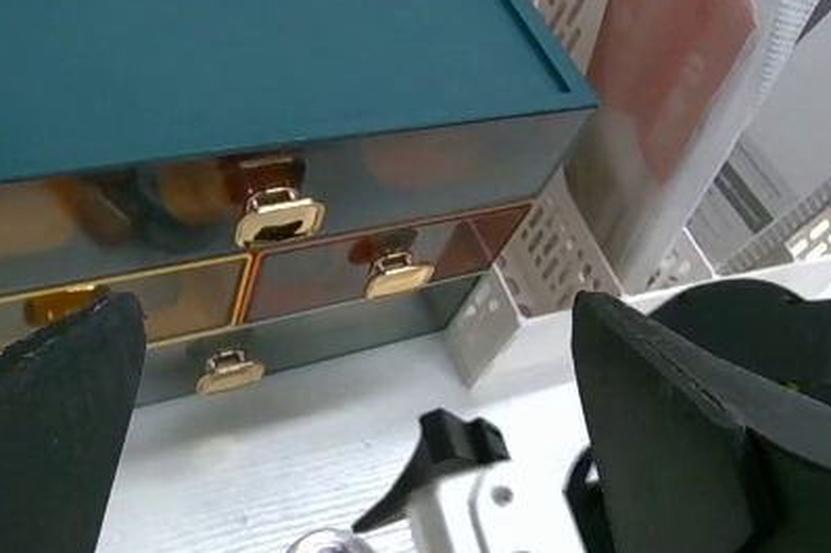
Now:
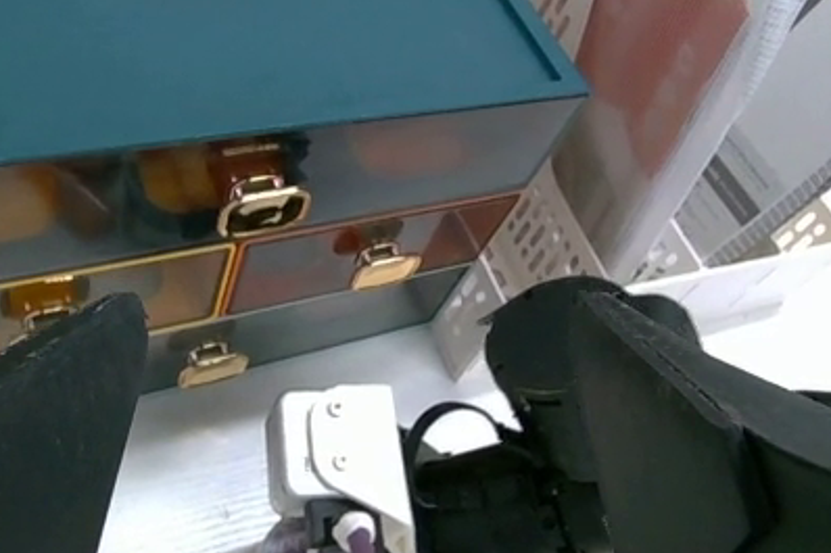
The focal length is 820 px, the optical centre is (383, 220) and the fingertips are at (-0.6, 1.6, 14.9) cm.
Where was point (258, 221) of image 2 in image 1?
[274, 232]
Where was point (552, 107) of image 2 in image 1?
[562, 118]
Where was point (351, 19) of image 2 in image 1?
[364, 35]
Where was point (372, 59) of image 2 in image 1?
[385, 73]
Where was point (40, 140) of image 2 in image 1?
[61, 155]
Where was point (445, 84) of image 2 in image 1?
[456, 97]
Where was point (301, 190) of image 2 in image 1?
[316, 202]
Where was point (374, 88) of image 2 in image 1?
[387, 102]
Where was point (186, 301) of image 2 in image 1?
[204, 310]
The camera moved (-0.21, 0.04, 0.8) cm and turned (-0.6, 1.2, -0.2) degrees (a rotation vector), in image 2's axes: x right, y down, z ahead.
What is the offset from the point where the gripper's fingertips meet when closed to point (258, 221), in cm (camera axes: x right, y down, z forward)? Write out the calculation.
Match in image 1: (274, 232)
Lens distortion: small
With the camera's turn undone = (274, 232) rotated by (0.6, -1.2, 0.2) degrees = (256, 223)
Parallax in x = 256 - 258 = -2 px, too small to triangulate
Depth ~ 34.4 cm
Right of the camera = (x - centre x) * depth / focal length = (258 - 383) * 34.4 / 820 = -5.2 cm
Down from the camera = (y - centre y) * depth / focal length = (221 - 220) * 34.4 / 820 = 0.0 cm
From the fingertips = (right, down, depth) - fingertips = (-5.2, 0.0, 34.4) - (-0.6, 1.6, 14.9) = (-4.6, -1.6, 19.5) cm
Is that point where the fingertips would close? no
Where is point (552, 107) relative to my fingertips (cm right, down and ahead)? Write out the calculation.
Match in image 1: (562, 118)
Lens distortion: small
With the camera's turn undone = (562, 118) rotated by (0.6, -1.2, 0.2) degrees = (545, 110)
Parallax in x = 545 - 552 = -7 px, too small to triangulate
Depth ~ 38.5 cm
Right of the camera = (x - centre x) * depth / focal length = (552 - 383) * 38.5 / 820 = 7.9 cm
Down from the camera = (y - centre y) * depth / focal length = (107 - 220) * 38.5 / 820 = -5.3 cm
From the fingertips = (right, down, depth) - fingertips = (7.9, -5.3, 38.5) - (-0.6, 1.6, 14.9) = (8.5, -6.9, 23.6) cm
Is that point where the fingertips would close? no
